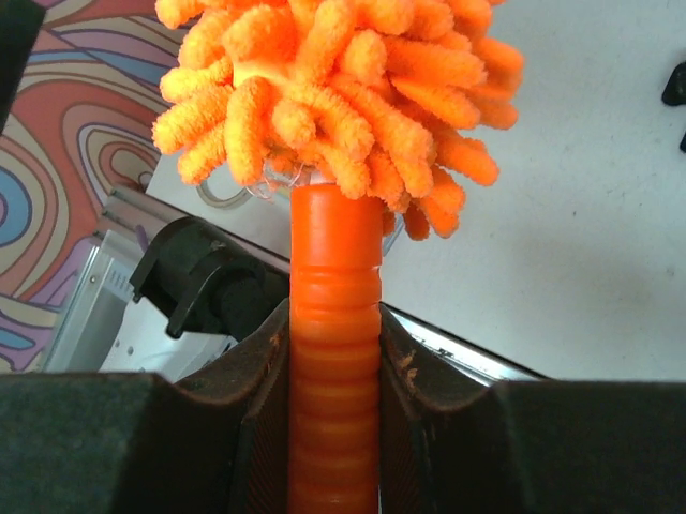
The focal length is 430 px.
- Which one's nearer, the surface at (72,94) or the surface at (456,111)?
Options: the surface at (72,94) | the surface at (456,111)
- the surface at (456,111)
- Tell me the distance from the camera to the surface at (68,321).
Options: 125.1 cm | 83.4 cm | 55.6 cm
- 55.6 cm
- Tell me the distance from the camera to the surface at (122,124).
Options: 26.5 cm | 55.2 cm | 12.7 cm
- 55.2 cm
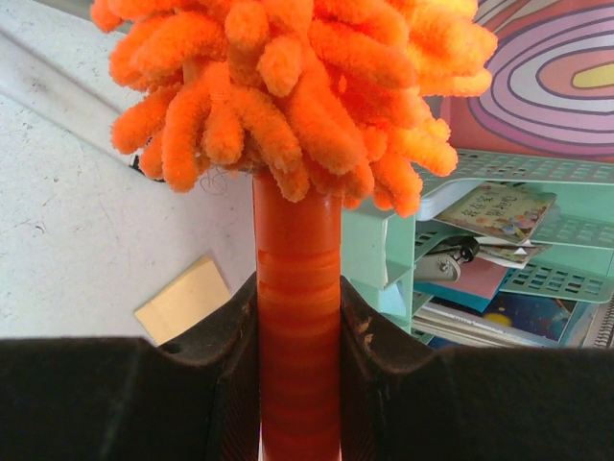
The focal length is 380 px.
- Which one's nearer, the surface at (363,248) or the surface at (579,238)?
Options: the surface at (363,248) | the surface at (579,238)
- the surface at (363,248)
- Tell me the distance from the camera to the surface at (286,346).
Options: 22.3 cm | 10.3 cm | 4.8 cm | 48.0 cm
- 10.3 cm
- Tell me the distance from the camera to the surface at (348,292).
Options: 17.1 cm | 11.7 cm
- 11.7 cm
